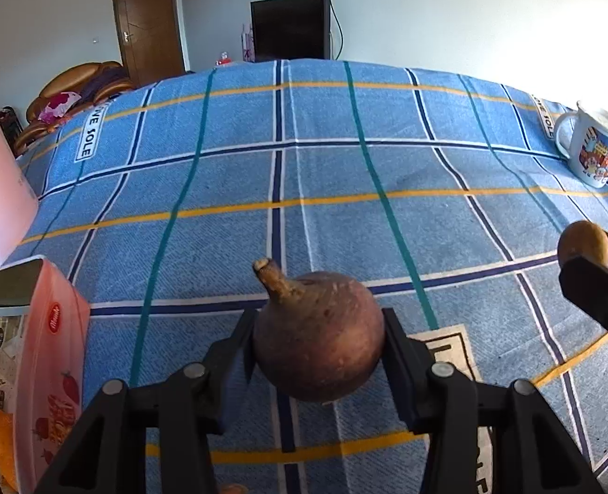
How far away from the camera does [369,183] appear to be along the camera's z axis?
21.8cm

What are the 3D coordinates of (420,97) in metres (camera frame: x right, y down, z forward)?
(0.130, -0.171, 0.275)

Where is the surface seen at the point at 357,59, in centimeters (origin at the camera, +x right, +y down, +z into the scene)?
(27.9, -101.4, 129.1)

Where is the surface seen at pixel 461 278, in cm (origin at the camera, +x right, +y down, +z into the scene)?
(9.6, 2.0, 15.5)

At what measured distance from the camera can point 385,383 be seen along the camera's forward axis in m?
0.12

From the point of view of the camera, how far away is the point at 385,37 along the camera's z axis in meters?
1.08

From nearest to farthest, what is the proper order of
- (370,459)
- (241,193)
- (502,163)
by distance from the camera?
(370,459)
(241,193)
(502,163)

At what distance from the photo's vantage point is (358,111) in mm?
269

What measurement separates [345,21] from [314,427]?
1.70 m

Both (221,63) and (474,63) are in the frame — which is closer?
(474,63)

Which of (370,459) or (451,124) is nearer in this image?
(370,459)

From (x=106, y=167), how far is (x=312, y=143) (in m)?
0.22

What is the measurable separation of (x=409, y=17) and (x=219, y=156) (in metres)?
1.29

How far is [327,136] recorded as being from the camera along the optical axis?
0.845 ft

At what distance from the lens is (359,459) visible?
95 millimetres

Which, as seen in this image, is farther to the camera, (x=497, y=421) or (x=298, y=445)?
(x=298, y=445)

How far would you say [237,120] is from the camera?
0.859ft

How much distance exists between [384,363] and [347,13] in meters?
1.67

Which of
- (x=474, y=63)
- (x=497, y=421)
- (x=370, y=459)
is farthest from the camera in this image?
(x=474, y=63)

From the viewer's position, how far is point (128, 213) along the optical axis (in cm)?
20.5

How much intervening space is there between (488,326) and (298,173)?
0.587 feet

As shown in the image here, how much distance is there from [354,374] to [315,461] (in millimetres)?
51

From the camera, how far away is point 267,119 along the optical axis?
262mm
